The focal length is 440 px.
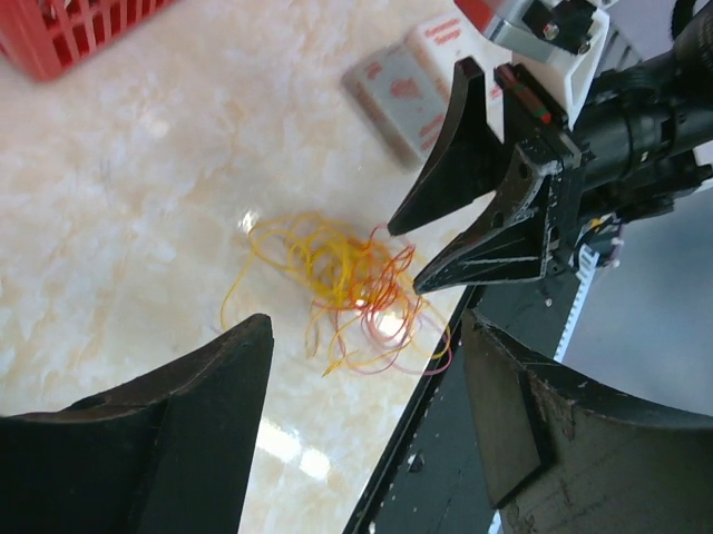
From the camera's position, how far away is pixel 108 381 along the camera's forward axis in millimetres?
302

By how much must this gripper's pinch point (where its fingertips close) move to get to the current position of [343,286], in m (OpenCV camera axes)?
(-0.017, -0.003, 0.238)

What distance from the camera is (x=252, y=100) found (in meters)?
0.38

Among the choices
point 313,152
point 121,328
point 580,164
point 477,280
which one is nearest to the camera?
point 580,164

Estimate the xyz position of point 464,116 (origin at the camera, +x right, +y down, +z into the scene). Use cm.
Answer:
(5.9, -8.7, 25.0)

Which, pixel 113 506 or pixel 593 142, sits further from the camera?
pixel 593 142

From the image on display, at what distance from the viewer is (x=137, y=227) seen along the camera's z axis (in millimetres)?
324

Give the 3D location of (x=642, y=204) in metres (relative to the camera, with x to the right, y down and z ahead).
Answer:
(0.262, -0.060, 0.403)

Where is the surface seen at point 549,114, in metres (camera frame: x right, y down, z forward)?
(0.090, -0.074, 0.207)

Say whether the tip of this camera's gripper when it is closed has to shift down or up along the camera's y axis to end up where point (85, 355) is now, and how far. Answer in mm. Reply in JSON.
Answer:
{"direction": "down", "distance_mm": 42}

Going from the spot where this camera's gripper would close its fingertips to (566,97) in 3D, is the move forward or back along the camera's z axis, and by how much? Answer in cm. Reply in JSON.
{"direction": "forward", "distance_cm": 4.8}

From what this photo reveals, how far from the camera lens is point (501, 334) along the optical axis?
0.12 m

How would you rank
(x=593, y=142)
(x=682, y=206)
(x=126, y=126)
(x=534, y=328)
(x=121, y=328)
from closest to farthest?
1. (x=593, y=142)
2. (x=121, y=328)
3. (x=126, y=126)
4. (x=534, y=328)
5. (x=682, y=206)

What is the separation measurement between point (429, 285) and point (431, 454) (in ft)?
0.67

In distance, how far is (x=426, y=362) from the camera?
41.4cm

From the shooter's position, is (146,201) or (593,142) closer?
(593,142)

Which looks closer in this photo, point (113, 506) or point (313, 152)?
point (113, 506)

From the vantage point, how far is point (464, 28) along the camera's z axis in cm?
46.2

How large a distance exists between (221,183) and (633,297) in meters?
0.51

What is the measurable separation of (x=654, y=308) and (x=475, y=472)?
1.142 feet

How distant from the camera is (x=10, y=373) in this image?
10.98 inches

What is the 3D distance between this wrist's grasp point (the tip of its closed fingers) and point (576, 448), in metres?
0.09

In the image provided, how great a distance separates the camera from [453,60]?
45.0 centimetres

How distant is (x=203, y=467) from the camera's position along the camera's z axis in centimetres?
8.8

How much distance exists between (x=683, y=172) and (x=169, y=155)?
43.4 cm

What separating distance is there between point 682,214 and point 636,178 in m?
0.32
